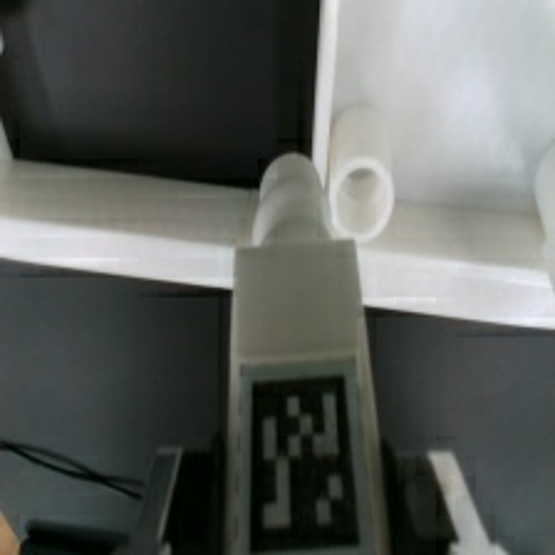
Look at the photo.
When point column 323, row 48 and point column 484, row 258 are compared by distance to the camera, the closer is point column 323, row 48.
